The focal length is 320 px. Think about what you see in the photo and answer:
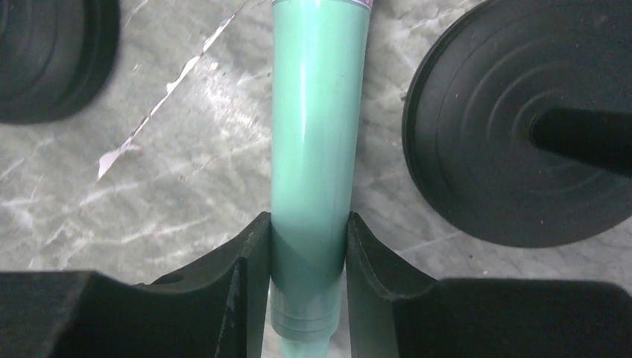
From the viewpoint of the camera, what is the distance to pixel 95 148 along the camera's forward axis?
0.549 feet

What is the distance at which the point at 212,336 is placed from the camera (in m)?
0.064

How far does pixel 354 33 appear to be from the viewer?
109 mm

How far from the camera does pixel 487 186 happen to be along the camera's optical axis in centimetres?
13.7

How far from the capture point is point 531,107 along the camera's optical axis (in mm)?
124

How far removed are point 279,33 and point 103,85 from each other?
0.103 meters

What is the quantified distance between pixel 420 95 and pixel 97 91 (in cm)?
15.3

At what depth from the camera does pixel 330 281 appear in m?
0.134

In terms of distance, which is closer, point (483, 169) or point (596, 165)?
point (596, 165)

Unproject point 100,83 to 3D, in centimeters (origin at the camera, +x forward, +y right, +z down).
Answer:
(15.5, -10.7, -4.6)

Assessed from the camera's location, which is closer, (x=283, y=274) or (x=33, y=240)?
(x=283, y=274)

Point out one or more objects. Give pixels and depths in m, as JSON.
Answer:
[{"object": "teal-green microphone", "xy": [314, 112], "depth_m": 0.112}]

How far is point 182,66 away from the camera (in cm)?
15.1

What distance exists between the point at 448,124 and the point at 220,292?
0.350 ft

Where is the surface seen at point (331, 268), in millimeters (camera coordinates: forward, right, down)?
(133, 4, 37)

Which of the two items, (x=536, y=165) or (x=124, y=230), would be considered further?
(x=124, y=230)

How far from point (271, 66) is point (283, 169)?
0.054 metres

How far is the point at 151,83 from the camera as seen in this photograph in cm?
15.5
